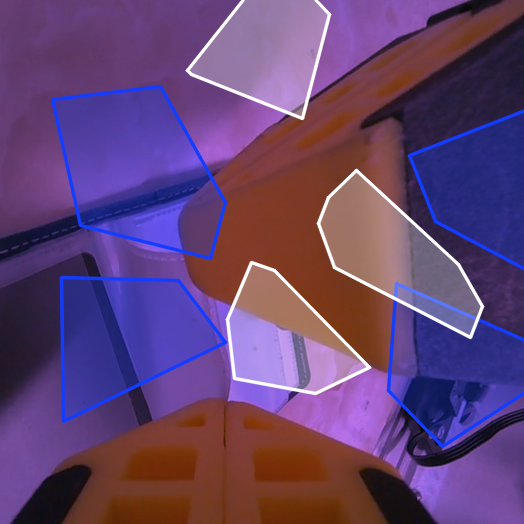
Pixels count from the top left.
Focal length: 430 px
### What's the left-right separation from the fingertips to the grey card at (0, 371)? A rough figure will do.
left by 2 inches

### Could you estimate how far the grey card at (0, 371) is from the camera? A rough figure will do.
4 inches

